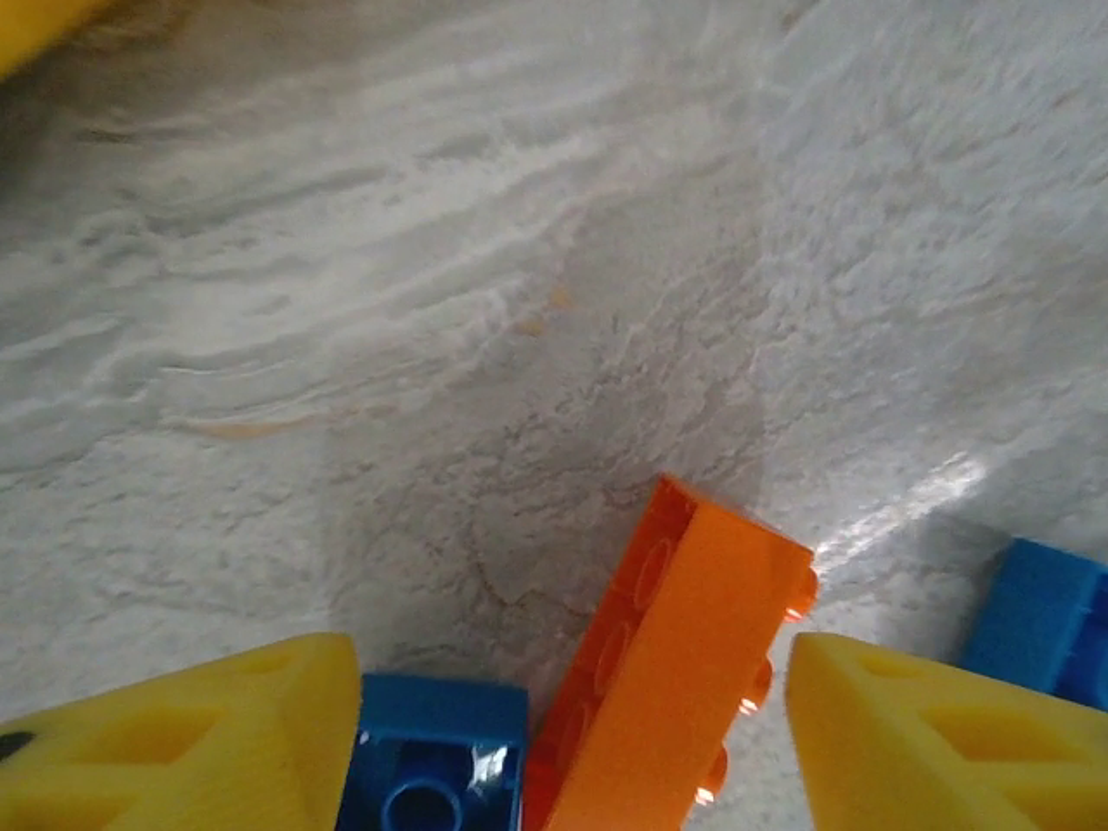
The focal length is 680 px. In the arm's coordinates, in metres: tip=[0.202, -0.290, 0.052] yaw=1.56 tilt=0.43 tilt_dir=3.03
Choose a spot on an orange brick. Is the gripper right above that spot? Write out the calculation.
Orange brick: pixel (684, 676)
Spot straight below the gripper: (563, 596)
Gap right in the image ≈ 0.017 m
Gap up in the image ≈ -0.004 m
Image right, in the arm's axes = (cos(yaw), sin(yaw)) = (cos(1.56), sin(1.56)) = (0.011, 1.000)
Image up, in the arm's axes = (-sin(yaw), cos(yaw)) = (-1.000, 0.011)
Move = gap right × image right + gap up × image up = 0.017 × (0.011, 1.000) + (-0.004) × (-1.000, 0.011) = (0.004, 0.017) m
Goal = tip + move = (0.202, -0.290) + (0.004, 0.017) = (0.206, -0.273) m
Distance to move = √(0.004² + 0.017²) = 0.017 m
Lined up (within 0.02 m)? 0.017 < 0.02, so yes
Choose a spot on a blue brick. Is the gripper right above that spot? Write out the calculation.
Blue brick: pixel (431, 762)
Spot straight below the gripper: (563, 596)
Gap right in the image ≈ -0.023 m
Gap up in the image ≈ -0.022 m
Image right, in the arm's axes = (cos(yaw), sin(yaw)) = (cos(1.56), sin(1.56)) = (0.011, 1.000)
Image up, in the arm's axes = (-sin(yaw), cos(yaw)) = (-1.000, 0.011)
Move = gap right × image right + gap up × image up = -0.023 × (0.011, 1.000) + (-0.022) × (-1.000, 0.011) = (0.022, -0.023) m
Goal = tip + move = (0.202, -0.290) + (0.022, -0.023) = (0.224, -0.313) m
Distance to move = √(0.022² + (-0.023)²) = 0.032 m
Lined up (within 0.02 m)? 0.032 ≥ 0.02, so no
